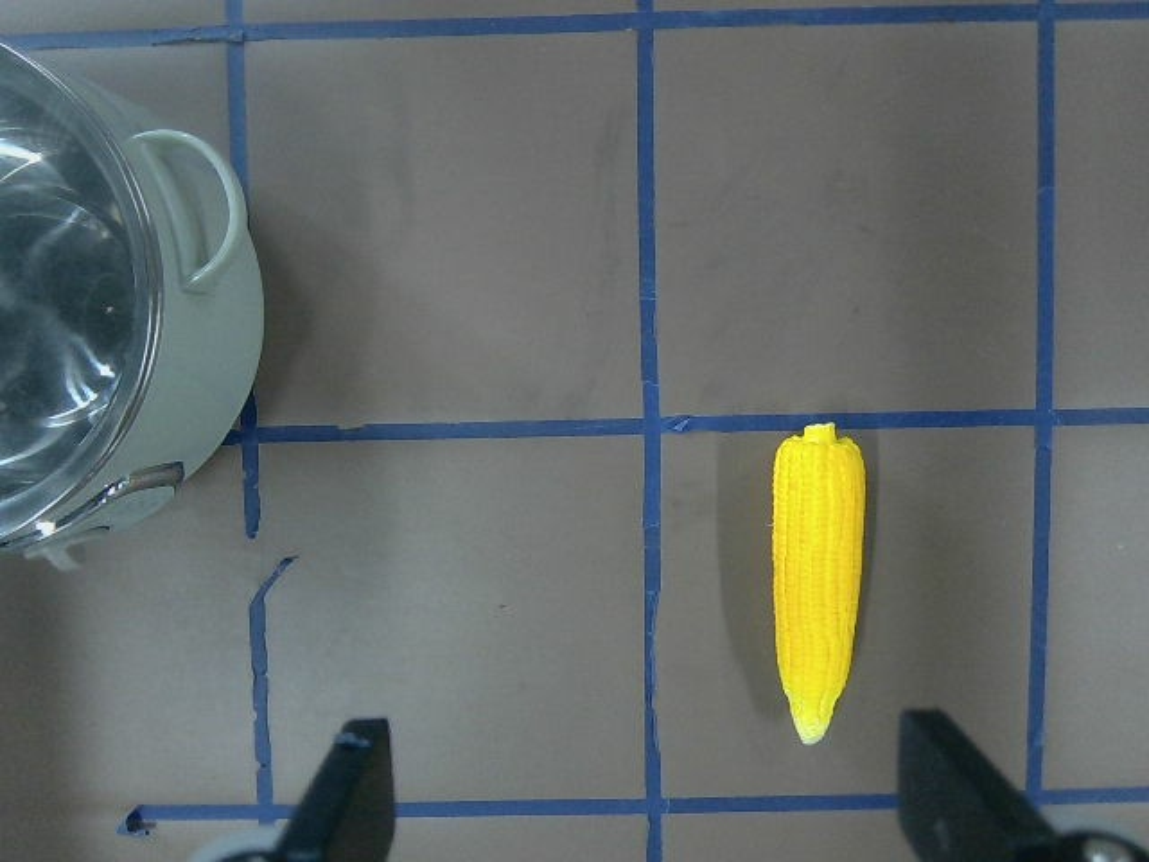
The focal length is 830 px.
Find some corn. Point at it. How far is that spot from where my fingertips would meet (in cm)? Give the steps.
Where the fingertips would meet: at (640, 733), depth ≈ 16.0 cm
Corn: at (819, 471), depth ≈ 45.9 cm
Forward = object depth − fingertip depth = 45.9 − 16.0 = 29.9 cm
Right of the fingertips ≈ 12.1 cm
Down from the fingertips ≈ -3.7 cm
Total distance = √(forward² + right² + down²) = √(29.9² + 12.1² + (-3.7)²) = 32.5 cm
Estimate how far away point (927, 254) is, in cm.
49.2
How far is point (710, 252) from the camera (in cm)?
49.3
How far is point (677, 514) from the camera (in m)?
0.505
